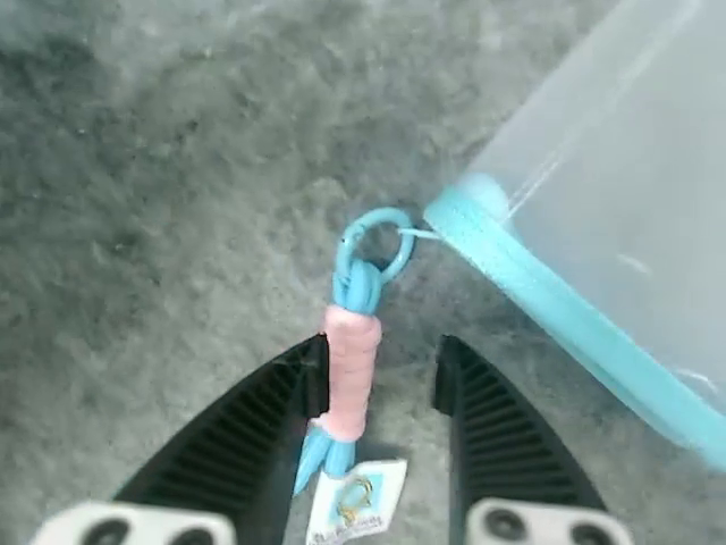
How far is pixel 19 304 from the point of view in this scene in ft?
0.462

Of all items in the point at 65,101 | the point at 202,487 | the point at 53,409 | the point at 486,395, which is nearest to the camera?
the point at 202,487

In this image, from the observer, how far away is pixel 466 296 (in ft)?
0.476

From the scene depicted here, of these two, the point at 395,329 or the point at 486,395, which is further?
the point at 395,329

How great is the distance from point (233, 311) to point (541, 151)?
0.094m

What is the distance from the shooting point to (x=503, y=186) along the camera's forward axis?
0.450 feet

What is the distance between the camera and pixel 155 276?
140mm

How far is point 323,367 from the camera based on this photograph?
121 millimetres

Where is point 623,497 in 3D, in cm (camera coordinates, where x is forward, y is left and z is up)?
(16.5, -8.0, -7.2)

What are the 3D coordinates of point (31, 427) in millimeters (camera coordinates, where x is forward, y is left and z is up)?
(151, 101, -46)

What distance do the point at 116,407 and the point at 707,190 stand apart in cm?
17.7

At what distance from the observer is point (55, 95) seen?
0.127m

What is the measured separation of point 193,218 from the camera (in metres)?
0.136

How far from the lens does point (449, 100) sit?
0.131 m

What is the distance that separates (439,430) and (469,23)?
11.4 cm

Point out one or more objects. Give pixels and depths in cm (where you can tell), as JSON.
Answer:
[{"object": "paper tag", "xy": [355, 500], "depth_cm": 16.0}, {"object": "teal pull cord", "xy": [348, 363]}]

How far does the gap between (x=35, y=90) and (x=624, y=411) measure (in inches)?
7.27

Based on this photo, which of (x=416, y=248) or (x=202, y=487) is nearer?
(x=202, y=487)
